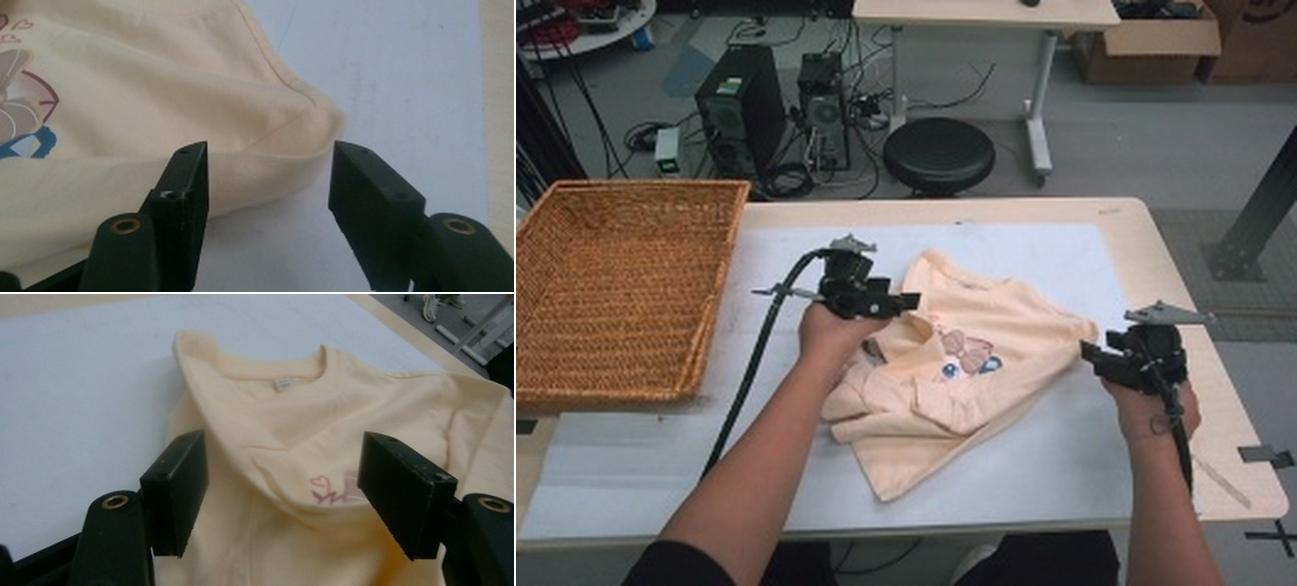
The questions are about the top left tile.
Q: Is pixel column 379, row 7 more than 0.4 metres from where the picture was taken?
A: No
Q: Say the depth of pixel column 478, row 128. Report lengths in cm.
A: 18.7 centimetres
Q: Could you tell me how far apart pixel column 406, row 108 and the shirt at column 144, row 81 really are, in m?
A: 0.149 metres
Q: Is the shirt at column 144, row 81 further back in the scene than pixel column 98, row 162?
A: Yes
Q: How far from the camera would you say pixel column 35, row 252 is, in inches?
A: 5.2 inches
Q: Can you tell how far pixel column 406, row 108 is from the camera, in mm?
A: 192 millimetres
